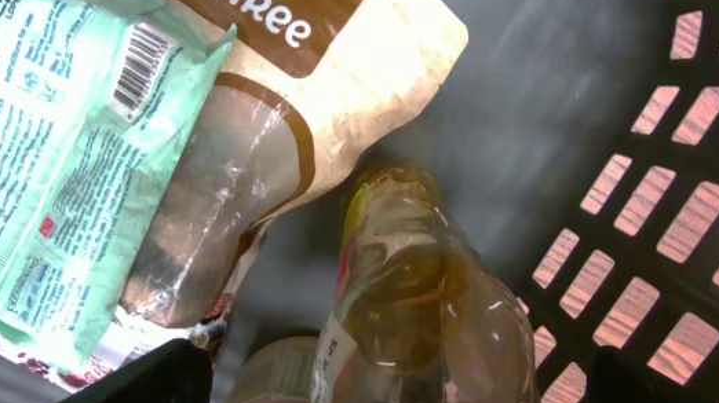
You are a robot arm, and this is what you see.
Operator: You're trying to reach the teal packet at column 87, row 73. Move left or right?
Robot: left
Operator: Left or right: where is the tan snack pouch at column 347, row 48 relative to the jaws?
Robot: left
Operator: What is the remaining forward travel for the fingers to reach the tan snack pouch at column 347, row 48, in centimetres?
Robot: 9.5
